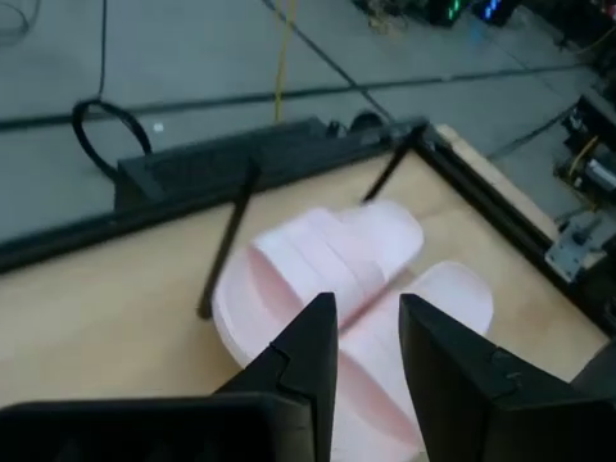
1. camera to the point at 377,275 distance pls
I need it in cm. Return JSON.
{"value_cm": 31.9}
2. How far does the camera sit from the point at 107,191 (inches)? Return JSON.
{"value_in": 58.3}
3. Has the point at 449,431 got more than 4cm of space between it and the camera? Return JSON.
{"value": true}
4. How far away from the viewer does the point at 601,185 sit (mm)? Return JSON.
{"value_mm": 3275}
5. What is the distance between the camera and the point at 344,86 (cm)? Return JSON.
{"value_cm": 286.4}
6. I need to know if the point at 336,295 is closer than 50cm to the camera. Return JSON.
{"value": true}
